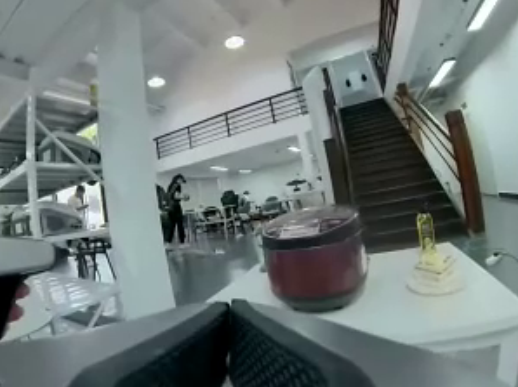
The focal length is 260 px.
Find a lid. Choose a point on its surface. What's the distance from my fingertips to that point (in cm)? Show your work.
Where the fingertips would meet: pixel (217, 298), depth ≈ 10.7 cm
Lid: pixel (317, 226), depth ≈ 56.8 cm
Ahead = object depth − fingertip depth = 56.8 − 10.7 = 46.1 cm
Right of the fingertips ≈ 19.5 cm
Down from the fingertips ≈ 6.1 cm
Straight-line distance = √(ahead² + right² + down²) = √(46.1² + 19.5² + 6.1²) = 50.4 cm
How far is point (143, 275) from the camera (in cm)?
147.5
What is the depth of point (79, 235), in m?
1.56
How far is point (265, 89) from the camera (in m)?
7.52
